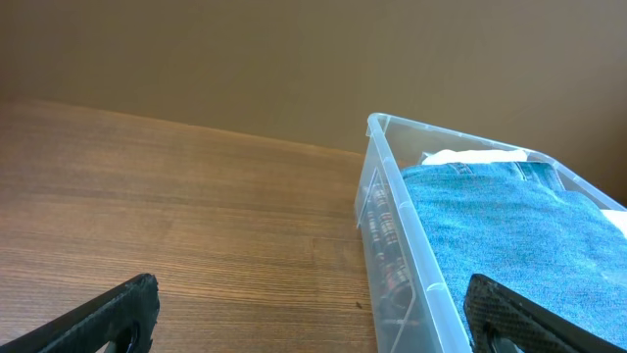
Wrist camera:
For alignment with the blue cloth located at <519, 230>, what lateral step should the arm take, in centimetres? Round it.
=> 15 to the right
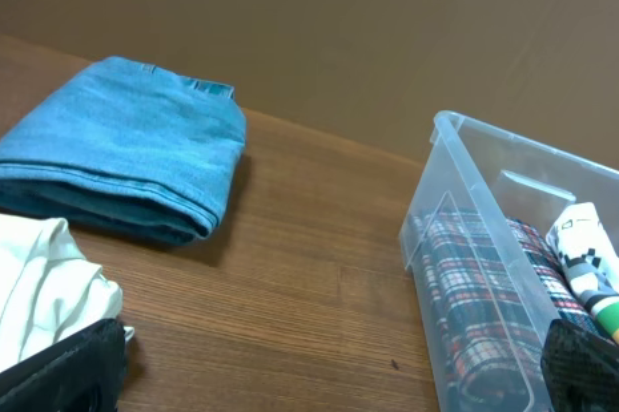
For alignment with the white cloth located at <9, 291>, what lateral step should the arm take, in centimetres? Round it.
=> 15 to the left
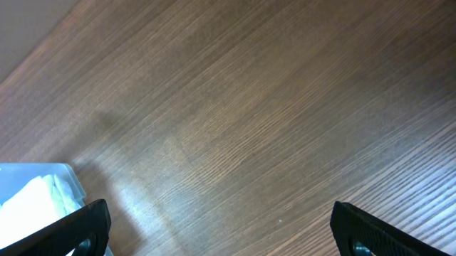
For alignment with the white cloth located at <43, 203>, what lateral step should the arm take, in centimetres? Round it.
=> 26 to the left
